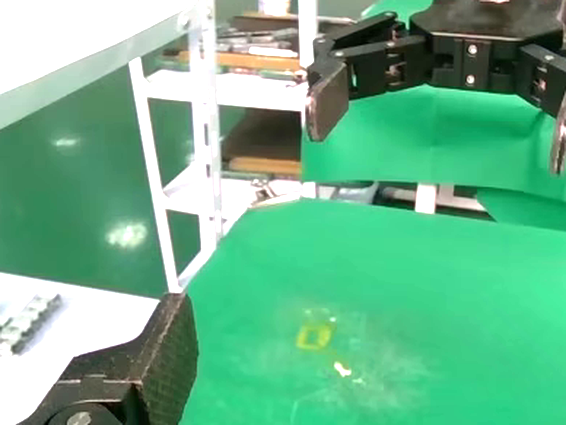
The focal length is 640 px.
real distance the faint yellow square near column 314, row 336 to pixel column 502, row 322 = 21 cm
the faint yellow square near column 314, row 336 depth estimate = 66 cm
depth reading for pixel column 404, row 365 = 62 cm
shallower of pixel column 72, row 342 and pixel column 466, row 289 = pixel column 466, row 289
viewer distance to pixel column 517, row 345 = 64 cm
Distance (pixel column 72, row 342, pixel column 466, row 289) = 52 cm
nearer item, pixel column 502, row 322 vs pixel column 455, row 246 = pixel column 502, row 322
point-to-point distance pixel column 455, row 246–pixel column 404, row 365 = 26 cm
